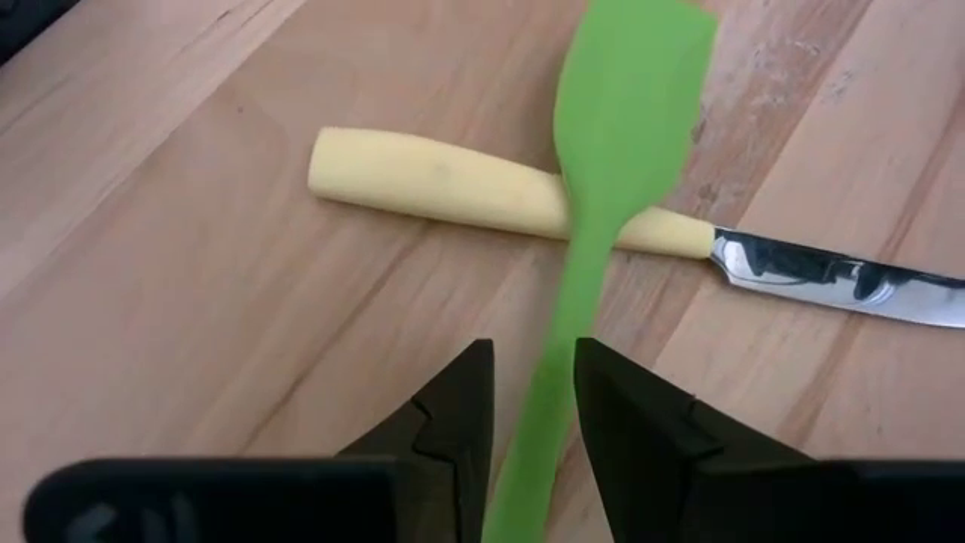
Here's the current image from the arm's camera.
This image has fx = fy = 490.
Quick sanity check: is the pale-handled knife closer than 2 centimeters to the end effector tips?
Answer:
no
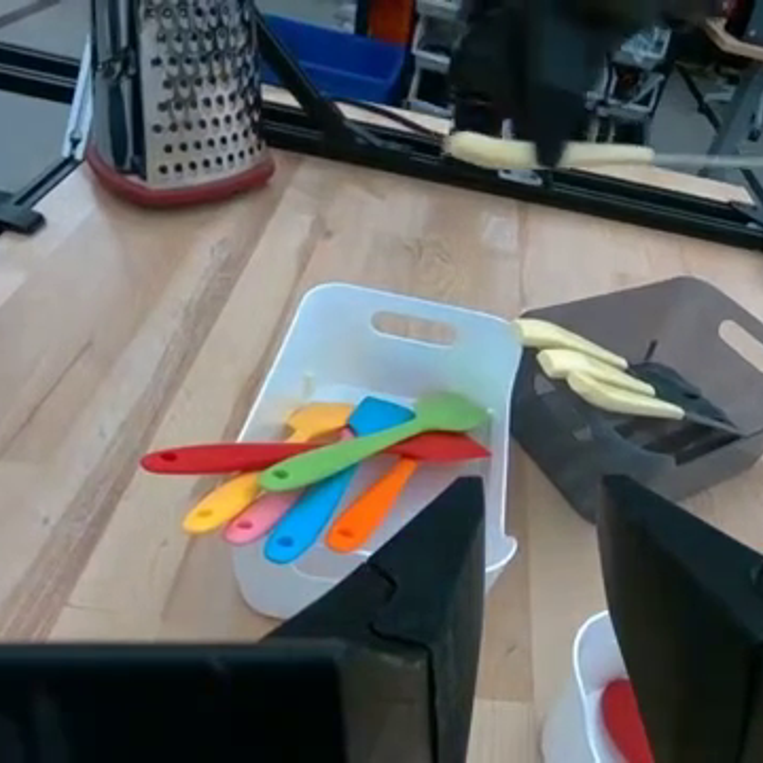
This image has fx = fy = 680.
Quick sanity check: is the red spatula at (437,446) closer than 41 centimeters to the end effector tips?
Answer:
yes
